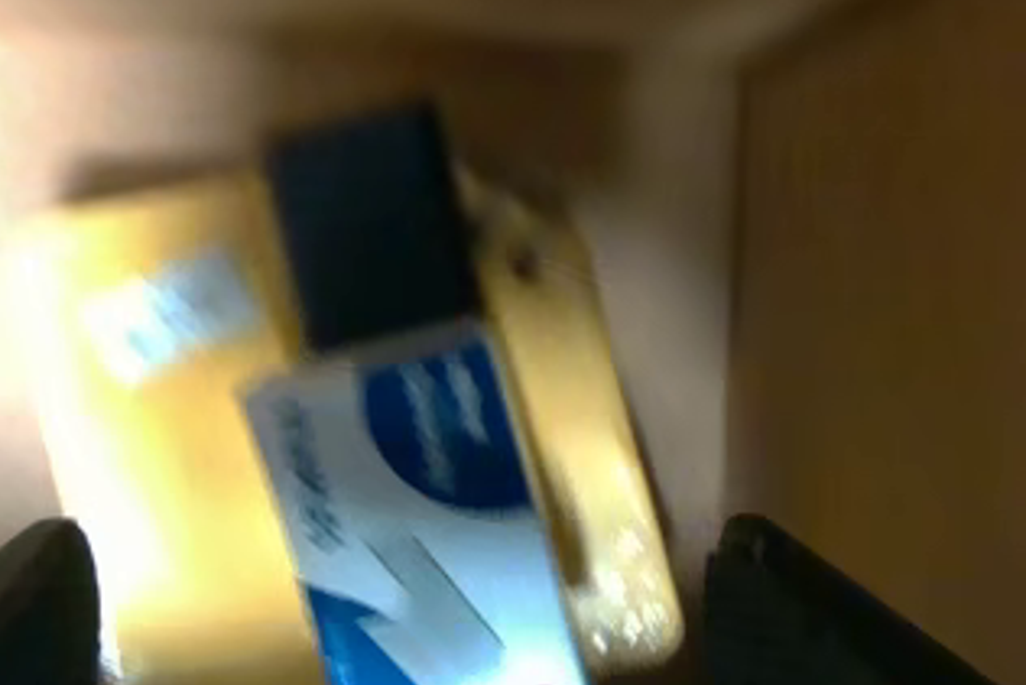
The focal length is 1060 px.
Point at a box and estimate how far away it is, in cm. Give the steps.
Location: (391, 446)
Edge pixels: (309, 612), (546, 543)
Size in the image = √((546 − 309)² + (612 − 543)²) = 247 px
Actual size ≈ 2.8 cm
Distance from the camera = focal length × actual size ÷ size in the image = 1060 × 2.8 ÷ 247 = 12.0 cm
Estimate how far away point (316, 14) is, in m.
0.153
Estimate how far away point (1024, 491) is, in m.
0.093
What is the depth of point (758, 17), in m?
0.143
